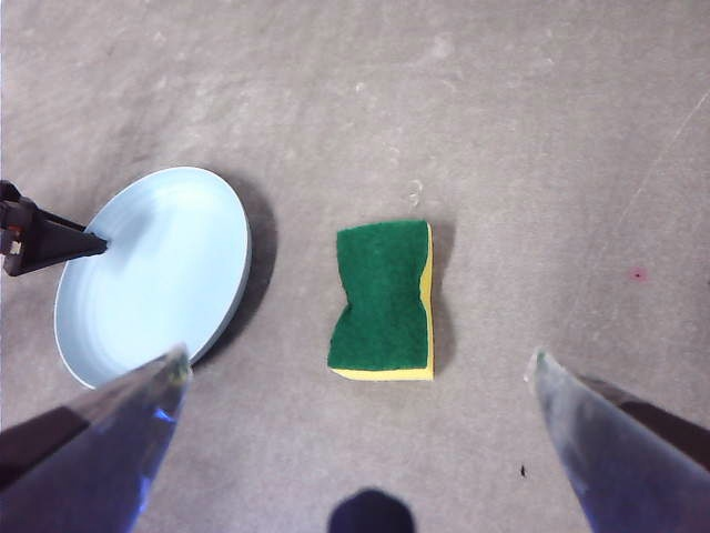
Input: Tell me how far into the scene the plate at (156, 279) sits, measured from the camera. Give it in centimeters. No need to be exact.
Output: I'd estimate 44 cm.
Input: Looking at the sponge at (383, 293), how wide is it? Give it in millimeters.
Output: Around 56 mm, I'd say.
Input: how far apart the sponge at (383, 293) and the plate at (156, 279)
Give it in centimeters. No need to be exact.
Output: I'd say 23 cm.
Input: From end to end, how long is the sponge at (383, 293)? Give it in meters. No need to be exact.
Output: It's about 0.10 m long.
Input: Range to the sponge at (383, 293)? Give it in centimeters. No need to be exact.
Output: About 32 cm from the camera.
